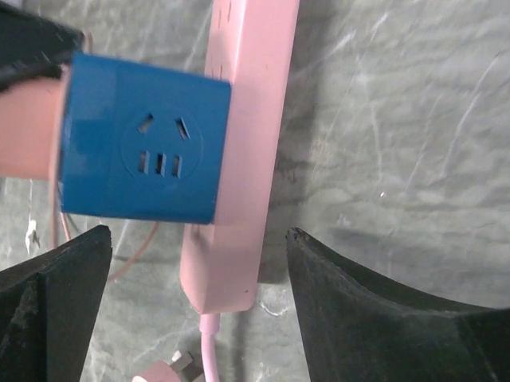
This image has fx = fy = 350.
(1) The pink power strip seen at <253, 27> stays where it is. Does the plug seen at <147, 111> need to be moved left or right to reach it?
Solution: right
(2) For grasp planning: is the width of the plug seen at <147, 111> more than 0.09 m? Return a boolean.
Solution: false
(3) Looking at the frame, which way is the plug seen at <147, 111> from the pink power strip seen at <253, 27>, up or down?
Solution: down
